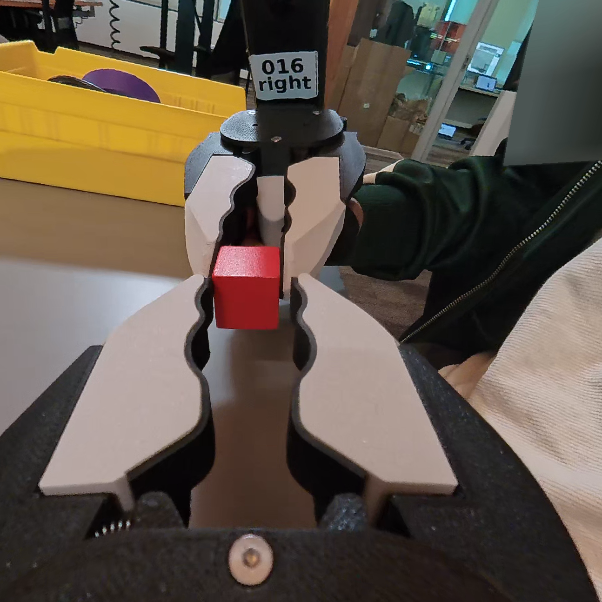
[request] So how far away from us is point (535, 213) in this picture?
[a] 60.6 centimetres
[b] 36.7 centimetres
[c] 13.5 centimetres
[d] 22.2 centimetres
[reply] [b] 36.7 centimetres
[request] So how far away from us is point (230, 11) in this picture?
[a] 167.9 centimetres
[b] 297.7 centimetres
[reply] [a] 167.9 centimetres
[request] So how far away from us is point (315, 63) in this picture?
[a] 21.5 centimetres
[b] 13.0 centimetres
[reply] [a] 21.5 centimetres
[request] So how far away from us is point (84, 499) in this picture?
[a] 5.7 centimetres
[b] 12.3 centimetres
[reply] [a] 5.7 centimetres
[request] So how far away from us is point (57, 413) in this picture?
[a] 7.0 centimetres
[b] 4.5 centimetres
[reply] [a] 7.0 centimetres
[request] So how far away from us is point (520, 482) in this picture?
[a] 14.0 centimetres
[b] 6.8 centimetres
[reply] [b] 6.8 centimetres
